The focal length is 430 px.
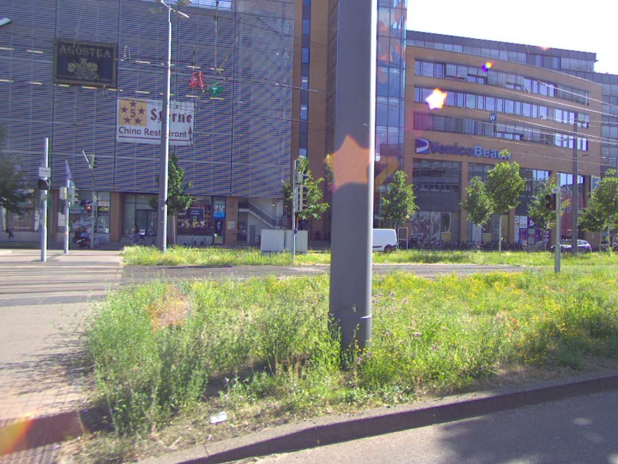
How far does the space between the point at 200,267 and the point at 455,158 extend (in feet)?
152

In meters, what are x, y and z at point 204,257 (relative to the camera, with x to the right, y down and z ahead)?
(-4.25, 0.99, 17.05)

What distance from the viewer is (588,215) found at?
53259 mm

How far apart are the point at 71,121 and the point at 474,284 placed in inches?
1505

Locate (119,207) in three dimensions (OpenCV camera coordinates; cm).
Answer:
(-1825, -226, 4004)

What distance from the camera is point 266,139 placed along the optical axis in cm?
4168

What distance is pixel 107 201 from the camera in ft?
126

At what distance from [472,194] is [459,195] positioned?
436 inches

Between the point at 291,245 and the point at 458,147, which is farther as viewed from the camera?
the point at 458,147

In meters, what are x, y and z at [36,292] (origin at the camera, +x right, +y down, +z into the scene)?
(-5.22, 1.12, 7.88)

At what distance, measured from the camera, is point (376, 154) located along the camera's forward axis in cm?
4759

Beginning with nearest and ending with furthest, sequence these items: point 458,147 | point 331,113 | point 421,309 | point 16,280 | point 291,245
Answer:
point 331,113
point 421,309
point 16,280
point 291,245
point 458,147

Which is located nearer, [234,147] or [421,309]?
[421,309]

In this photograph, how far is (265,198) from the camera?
4377 cm

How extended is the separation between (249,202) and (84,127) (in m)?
16.6

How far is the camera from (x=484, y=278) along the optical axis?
12.4 m

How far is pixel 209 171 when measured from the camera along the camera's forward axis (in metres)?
40.2

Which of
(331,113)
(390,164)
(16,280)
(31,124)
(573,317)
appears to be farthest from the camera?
(390,164)

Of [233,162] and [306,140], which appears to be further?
[306,140]

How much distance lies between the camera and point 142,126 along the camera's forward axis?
3857cm

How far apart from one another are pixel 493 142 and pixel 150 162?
42.2 metres

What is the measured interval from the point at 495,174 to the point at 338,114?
26.9 meters

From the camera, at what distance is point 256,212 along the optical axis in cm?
4246
